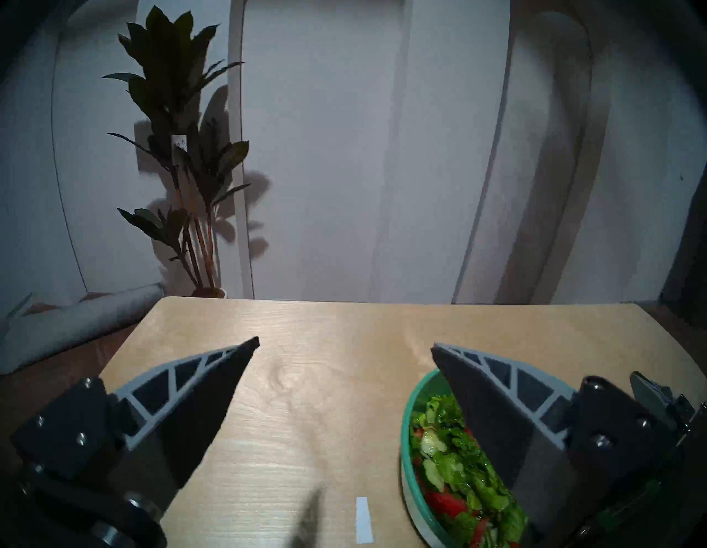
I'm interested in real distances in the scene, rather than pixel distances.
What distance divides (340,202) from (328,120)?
437mm

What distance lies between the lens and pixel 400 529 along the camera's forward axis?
0.683 feet

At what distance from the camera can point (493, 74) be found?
3.688 ft

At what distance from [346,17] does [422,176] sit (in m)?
0.876

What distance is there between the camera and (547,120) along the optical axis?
54.89 inches

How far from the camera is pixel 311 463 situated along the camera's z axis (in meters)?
0.263

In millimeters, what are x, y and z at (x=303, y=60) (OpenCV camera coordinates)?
(-219, -1048, 1206)

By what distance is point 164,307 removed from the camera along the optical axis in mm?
469

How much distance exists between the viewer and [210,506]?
21.0 cm

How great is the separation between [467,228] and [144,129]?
1758mm

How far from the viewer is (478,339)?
46.1 cm

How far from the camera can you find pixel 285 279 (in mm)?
1755

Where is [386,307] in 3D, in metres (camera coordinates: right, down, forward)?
(0.076, 0.070, 0.525)

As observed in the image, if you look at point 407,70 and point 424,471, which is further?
point 407,70

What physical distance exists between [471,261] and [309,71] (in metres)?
1.491

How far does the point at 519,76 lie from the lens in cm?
128.4

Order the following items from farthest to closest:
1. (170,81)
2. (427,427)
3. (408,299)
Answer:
(408,299) → (170,81) → (427,427)

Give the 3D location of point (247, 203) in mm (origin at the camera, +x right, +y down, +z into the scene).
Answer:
(-578, -397, 1514)

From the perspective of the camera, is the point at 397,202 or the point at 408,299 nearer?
the point at 397,202

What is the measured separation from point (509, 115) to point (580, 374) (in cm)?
155.8

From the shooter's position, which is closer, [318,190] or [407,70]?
[407,70]

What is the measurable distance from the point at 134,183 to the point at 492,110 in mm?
1974

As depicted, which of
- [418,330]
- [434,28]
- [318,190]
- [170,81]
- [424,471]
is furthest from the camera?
[318,190]
